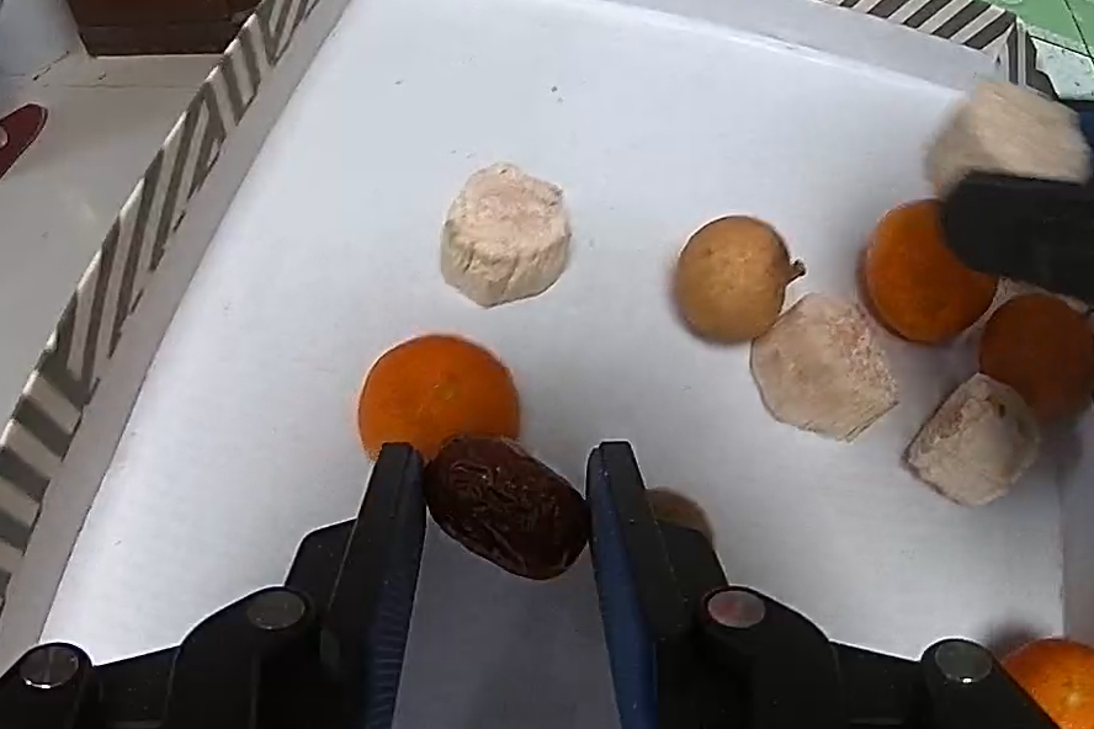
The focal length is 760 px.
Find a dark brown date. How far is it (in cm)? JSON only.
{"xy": [505, 505], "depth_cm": 11.3}
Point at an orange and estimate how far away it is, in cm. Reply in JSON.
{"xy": [434, 393], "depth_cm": 13.3}
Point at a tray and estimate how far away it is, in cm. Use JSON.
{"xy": [244, 53], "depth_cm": 17.0}
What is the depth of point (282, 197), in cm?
18.5
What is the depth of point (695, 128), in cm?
20.5
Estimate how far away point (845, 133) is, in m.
0.207
